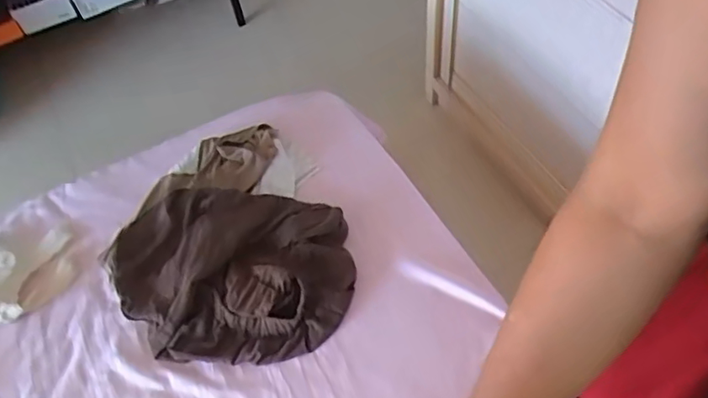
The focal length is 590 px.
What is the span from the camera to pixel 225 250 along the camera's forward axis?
877mm

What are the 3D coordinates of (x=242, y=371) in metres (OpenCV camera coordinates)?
(-0.158, 0.245, 0.833)

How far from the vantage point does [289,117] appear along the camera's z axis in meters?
1.099

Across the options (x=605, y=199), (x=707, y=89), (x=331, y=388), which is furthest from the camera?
(x=331, y=388)

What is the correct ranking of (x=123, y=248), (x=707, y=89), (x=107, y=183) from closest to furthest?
1. (x=707, y=89)
2. (x=123, y=248)
3. (x=107, y=183)

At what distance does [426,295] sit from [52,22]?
4.780 feet

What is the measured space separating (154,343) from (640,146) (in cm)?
73.9

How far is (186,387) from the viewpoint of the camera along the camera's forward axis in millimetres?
828

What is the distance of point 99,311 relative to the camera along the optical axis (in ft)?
2.947

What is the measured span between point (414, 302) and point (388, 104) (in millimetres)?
1028

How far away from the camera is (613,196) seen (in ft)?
1.111

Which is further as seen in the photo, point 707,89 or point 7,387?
point 7,387

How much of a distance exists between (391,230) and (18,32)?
1352mm

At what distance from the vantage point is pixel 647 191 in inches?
12.68

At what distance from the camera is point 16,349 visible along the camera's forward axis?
867 mm

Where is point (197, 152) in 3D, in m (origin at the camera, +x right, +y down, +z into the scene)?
(-0.275, -0.082, 1.031)

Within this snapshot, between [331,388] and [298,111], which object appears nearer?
[331,388]

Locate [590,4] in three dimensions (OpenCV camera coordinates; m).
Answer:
(0.599, -0.493, 1.490)

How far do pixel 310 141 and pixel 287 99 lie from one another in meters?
0.118

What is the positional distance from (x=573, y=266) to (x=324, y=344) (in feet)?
1.777

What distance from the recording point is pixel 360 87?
169.4 cm

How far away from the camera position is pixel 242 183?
0.991 meters

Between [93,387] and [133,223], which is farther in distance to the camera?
[133,223]
